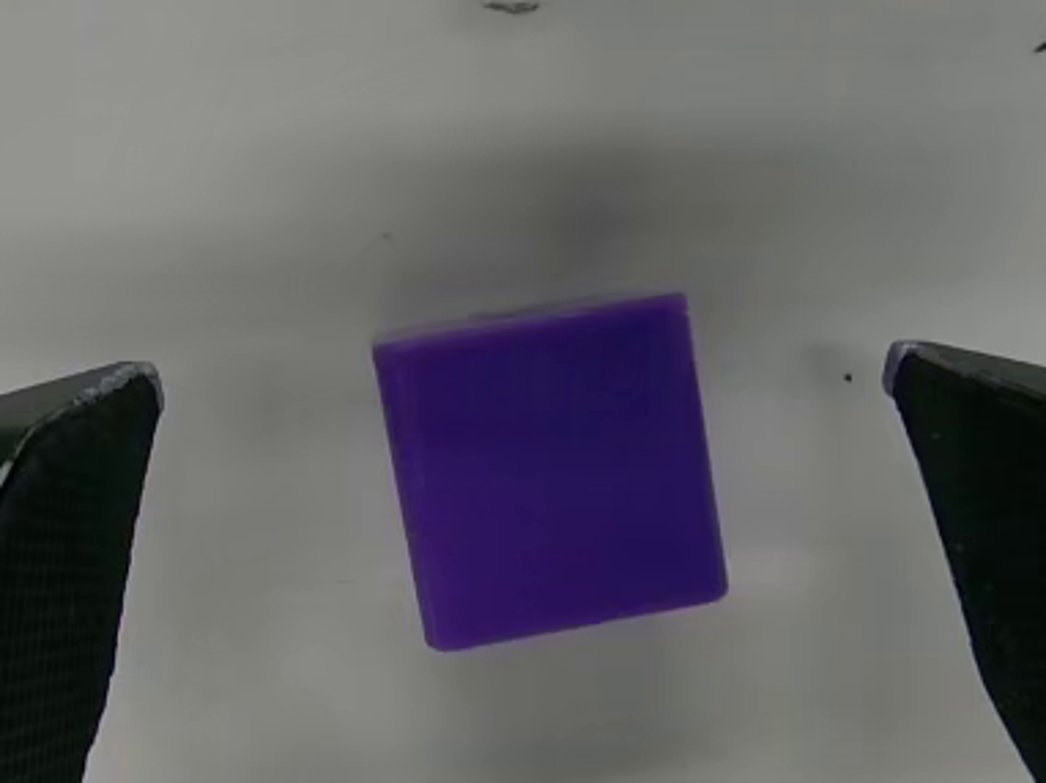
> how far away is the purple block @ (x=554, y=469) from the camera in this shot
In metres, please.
0.099 metres, roughly.
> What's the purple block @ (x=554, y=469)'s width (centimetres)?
My estimate is 2.9 centimetres.
